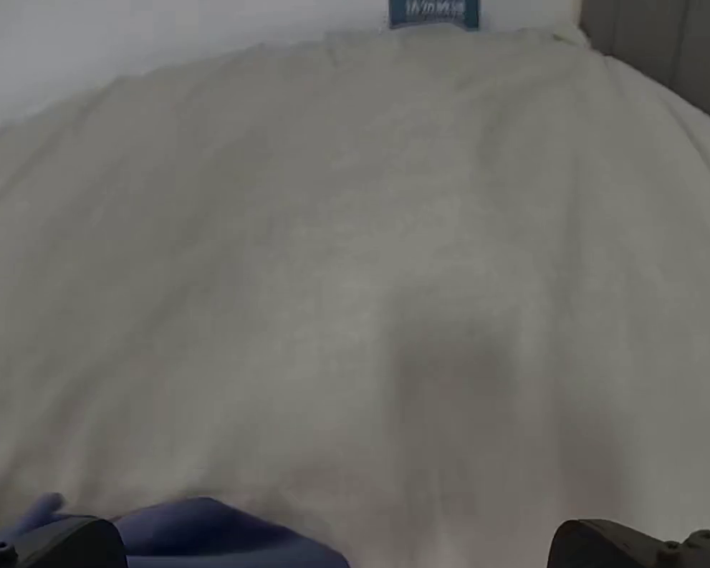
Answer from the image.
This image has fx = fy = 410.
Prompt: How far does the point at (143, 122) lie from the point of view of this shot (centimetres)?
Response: 38.7 cm

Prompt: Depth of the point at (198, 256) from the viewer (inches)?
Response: 8.5 in

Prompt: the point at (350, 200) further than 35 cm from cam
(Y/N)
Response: N

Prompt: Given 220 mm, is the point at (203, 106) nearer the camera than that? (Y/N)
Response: N

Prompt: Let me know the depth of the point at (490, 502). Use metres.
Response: 0.121 m

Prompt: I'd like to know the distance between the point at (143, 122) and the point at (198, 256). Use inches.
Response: 10.9 in

